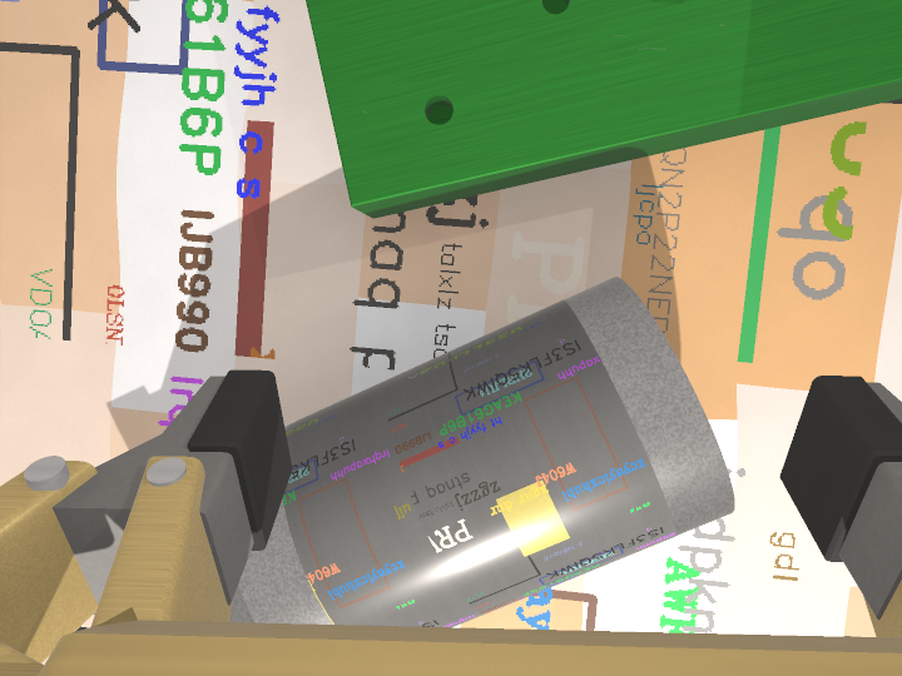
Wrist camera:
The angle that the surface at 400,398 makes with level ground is 60°.
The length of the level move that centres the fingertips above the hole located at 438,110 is 7.3 cm.
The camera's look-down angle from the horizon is 84°.
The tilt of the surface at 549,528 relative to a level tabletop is 19°.
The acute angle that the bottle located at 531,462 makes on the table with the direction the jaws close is 25°.
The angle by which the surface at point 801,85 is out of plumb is 90°.
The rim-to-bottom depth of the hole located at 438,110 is 0.9 cm.
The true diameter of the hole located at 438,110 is 0.8 cm.
